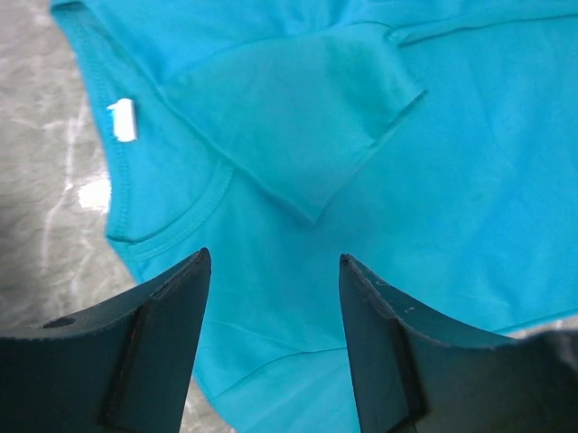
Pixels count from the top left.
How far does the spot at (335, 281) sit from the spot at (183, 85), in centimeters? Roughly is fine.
18 centimeters

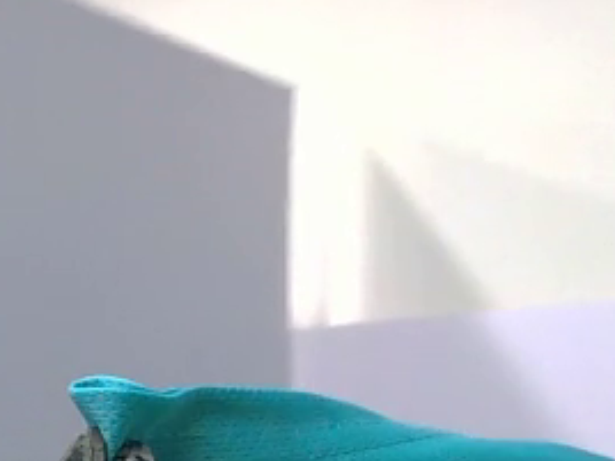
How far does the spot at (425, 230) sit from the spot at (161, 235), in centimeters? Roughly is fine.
40 centimeters

